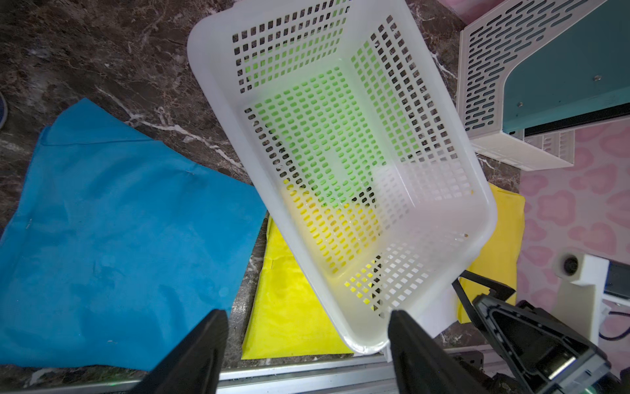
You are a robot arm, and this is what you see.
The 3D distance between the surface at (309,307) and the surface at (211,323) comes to 0.283 meters.
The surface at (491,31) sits 0.455 meters from the camera.
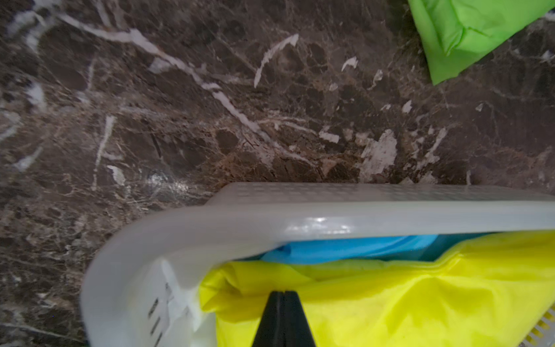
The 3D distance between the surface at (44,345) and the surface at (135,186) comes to 0.184 meters.
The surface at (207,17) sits 0.138 meters from the camera.
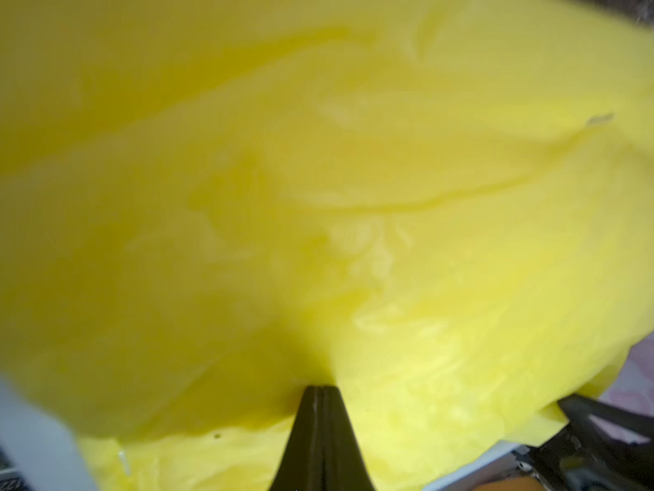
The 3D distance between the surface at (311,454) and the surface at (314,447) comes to 0.002 meters.
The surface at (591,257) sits 0.095 meters from the camera.
